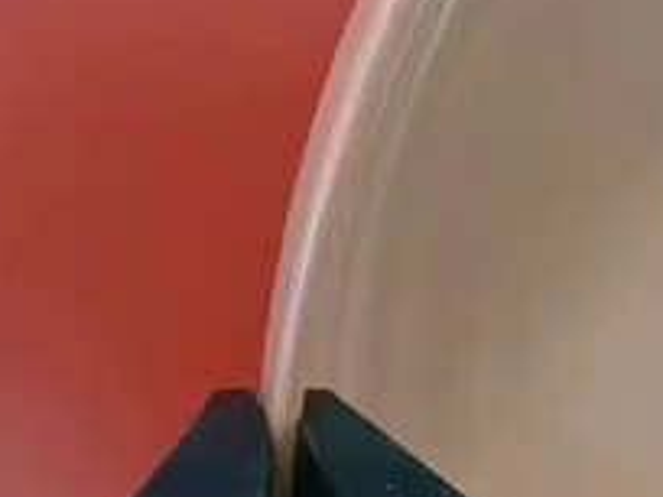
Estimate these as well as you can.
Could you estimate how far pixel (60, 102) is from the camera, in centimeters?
It's roughly 20.0cm from the lens.

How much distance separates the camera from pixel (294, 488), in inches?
I'd estimate 3.6in.

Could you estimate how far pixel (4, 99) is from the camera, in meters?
Looks like 0.195m.

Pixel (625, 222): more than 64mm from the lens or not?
yes

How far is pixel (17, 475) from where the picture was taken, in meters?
Estimated at 0.201m.

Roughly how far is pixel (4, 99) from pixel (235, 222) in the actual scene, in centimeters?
Straight line: 5.3cm.

